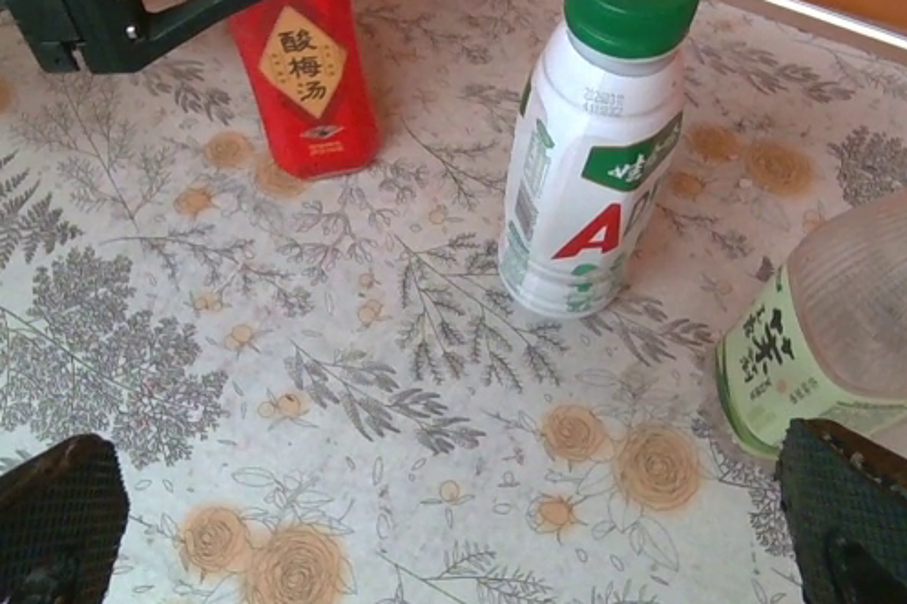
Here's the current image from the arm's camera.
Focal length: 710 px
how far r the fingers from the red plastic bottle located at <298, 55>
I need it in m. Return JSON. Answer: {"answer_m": 0.269}
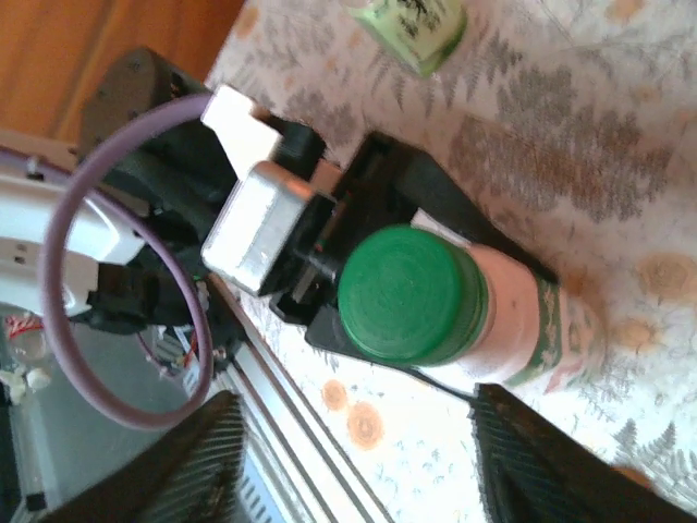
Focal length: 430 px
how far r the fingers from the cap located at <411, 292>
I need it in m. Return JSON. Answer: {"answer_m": 0.033}
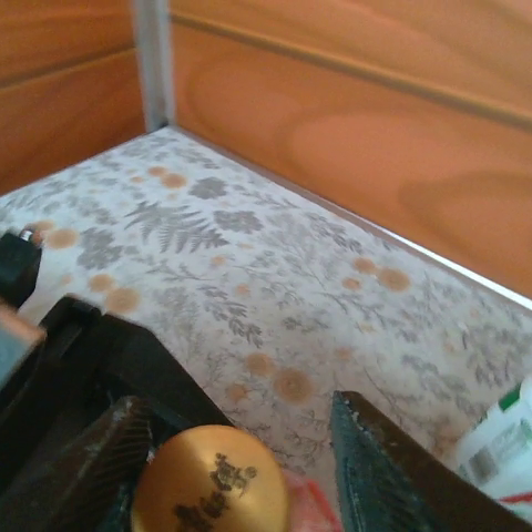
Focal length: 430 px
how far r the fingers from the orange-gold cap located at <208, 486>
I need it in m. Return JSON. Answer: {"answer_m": 0.022}
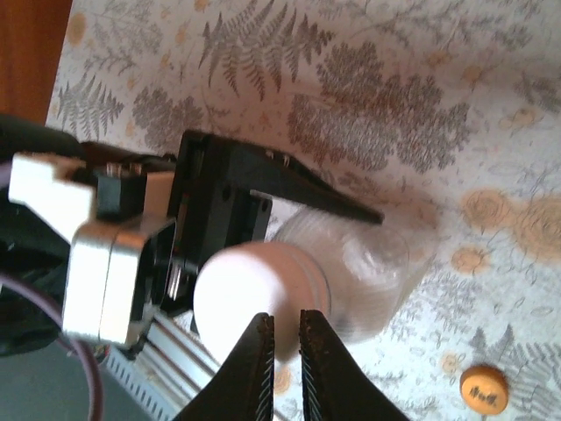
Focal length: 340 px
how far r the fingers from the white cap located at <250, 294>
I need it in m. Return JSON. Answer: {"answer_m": 0.015}
